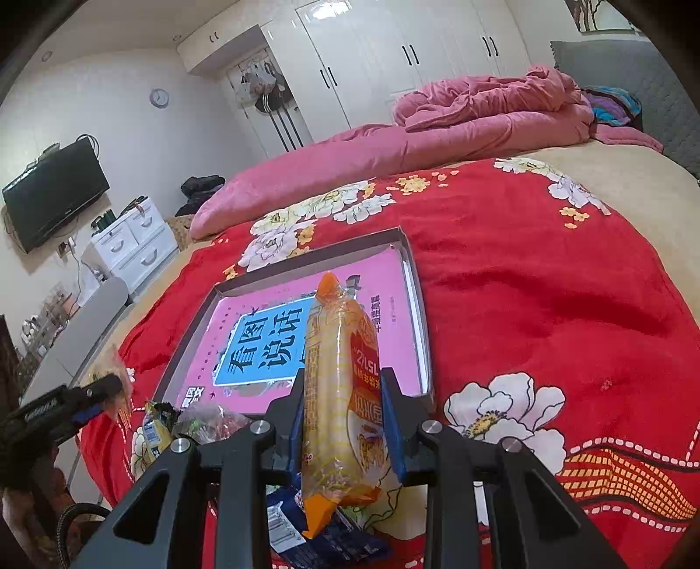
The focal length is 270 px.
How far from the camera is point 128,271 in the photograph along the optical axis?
3.849 ft

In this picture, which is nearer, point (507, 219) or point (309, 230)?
point (507, 219)

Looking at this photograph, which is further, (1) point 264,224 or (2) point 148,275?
(2) point 148,275

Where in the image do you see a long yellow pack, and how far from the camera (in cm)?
(339,385), 8.6 cm

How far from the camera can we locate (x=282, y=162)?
2.383ft

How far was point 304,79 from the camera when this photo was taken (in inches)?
73.60

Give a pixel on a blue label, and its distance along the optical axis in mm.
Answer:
[267,346], 288 mm

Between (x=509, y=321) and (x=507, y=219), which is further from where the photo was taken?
(x=507, y=219)

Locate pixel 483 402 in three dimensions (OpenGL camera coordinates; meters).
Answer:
(0.090, -0.063, -0.153)

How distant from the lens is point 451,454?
0.063 meters

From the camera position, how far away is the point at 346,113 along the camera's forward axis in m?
2.095

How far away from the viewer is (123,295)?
1.087m

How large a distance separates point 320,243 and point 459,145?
459 millimetres

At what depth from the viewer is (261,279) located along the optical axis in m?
0.386

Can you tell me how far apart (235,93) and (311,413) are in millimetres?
3837

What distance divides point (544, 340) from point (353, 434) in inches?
7.36

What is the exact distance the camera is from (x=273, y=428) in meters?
0.076

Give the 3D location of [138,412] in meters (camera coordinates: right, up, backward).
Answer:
(-0.279, -0.141, -0.257)

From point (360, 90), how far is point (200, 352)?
2633mm
